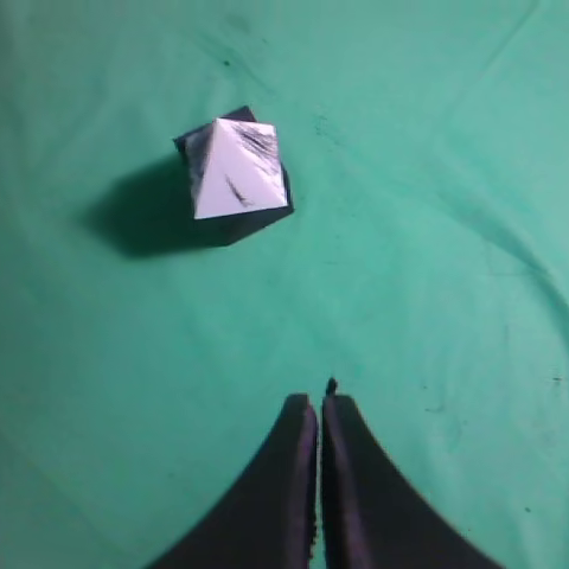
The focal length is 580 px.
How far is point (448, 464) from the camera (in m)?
0.40
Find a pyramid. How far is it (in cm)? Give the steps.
Pixel: (238, 177)
Endpoints: (189, 187), (282, 164)
Span in pixels = sqrt((282 - 189)^2 + (187 - 164)^2) = 96 px
Actual span ≈ 6.0 cm
Distance = focal length * actual span / span in pixels = 580 * 6.0 / 96 = 36.2 cm
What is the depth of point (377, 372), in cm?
41.6
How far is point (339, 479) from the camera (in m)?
0.09
